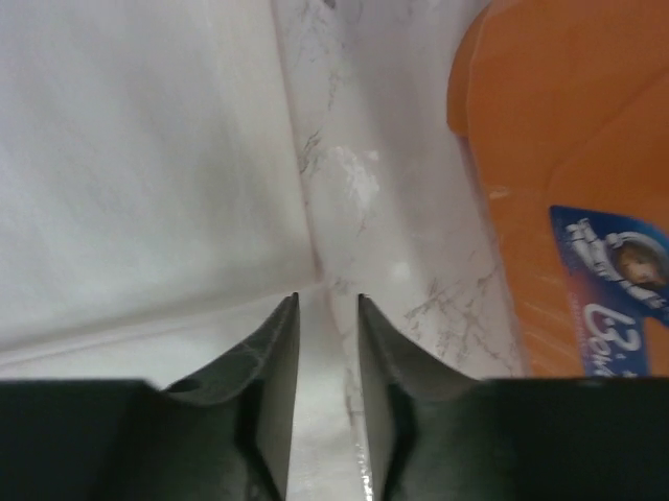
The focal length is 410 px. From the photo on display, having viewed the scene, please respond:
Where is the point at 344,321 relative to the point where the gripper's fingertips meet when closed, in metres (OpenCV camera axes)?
(0.007, 0.012, 0.041)

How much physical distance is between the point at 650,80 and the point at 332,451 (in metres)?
0.192

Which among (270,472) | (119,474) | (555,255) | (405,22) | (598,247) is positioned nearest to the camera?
(119,474)

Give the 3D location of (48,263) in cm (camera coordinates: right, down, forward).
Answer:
(-10.3, 0.4, 14.7)

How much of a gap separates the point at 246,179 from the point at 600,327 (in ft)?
0.451

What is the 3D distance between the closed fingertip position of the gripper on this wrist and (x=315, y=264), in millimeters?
35

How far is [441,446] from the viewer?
48 mm

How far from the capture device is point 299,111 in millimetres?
164

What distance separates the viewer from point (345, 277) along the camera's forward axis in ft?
0.609

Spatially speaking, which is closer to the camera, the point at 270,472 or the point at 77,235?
the point at 270,472

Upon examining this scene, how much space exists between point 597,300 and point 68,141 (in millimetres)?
185

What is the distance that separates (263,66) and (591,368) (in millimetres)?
168

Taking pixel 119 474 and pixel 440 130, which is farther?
pixel 440 130

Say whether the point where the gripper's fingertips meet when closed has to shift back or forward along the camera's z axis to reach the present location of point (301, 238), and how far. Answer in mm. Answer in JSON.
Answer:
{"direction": "forward", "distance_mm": 26}

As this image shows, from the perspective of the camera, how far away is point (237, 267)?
169mm

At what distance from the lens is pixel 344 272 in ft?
0.607

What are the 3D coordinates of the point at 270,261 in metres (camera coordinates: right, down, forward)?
(-0.026, 0.004, 0.173)

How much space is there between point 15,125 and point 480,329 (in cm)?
21.9

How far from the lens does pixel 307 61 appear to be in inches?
6.35

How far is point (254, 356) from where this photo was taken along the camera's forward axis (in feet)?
0.305

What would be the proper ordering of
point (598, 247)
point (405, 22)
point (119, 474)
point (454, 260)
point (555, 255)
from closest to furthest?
1. point (119, 474)
2. point (598, 247)
3. point (555, 255)
4. point (405, 22)
5. point (454, 260)

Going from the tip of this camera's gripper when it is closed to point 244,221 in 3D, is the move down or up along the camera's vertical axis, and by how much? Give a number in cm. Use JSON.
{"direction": "up", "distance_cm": 3.3}

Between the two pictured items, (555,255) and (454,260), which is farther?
(454,260)

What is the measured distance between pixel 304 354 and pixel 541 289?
10.4cm

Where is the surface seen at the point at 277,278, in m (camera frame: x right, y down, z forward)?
(-0.024, 0.011, 0.175)

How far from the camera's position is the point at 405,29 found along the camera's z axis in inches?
6.74

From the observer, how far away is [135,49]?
0.142 m
